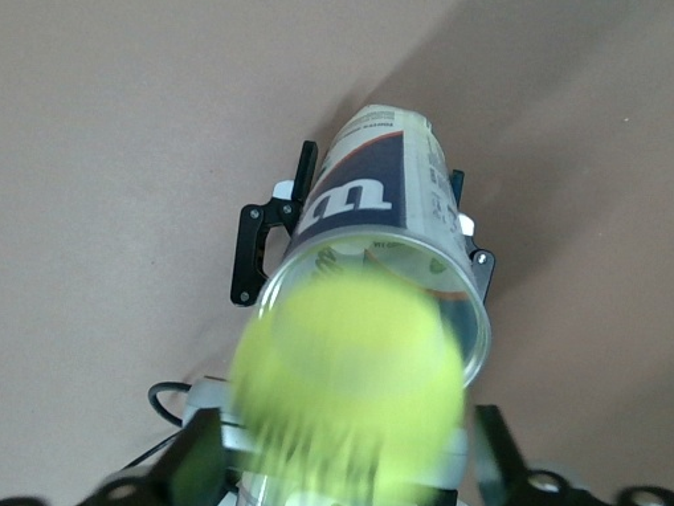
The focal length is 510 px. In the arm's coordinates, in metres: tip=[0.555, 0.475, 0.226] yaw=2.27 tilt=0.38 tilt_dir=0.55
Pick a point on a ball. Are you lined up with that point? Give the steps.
Ball: pixel (354, 379)
Spot straight below the gripper: (348, 421)
Error right in the picture ~ 0.005 m
Error up in the picture ~ 0.029 m
Picture right, in the arm's axes = (cos(yaw), sin(yaw)) = (cos(2.27), sin(2.27)) = (-0.644, 0.765)
Picture up, in the arm's axes = (-sin(yaw), cos(yaw)) = (-0.765, -0.644)
Move = error right * picture right + error up * picture up = 0.005 * (-0.644, 0.765) + 0.029 * (-0.765, -0.644) = (-0.025, -0.015) m
Goal = tip + move = (0.555, 0.475) + (-0.025, -0.015) = (0.530, 0.460) m
Length of the move = sqrt((-0.025)**2 + (-0.015)**2) = 0.029 m
Lined up (within 0.02 m)? 0.029 >= 0.02, so no
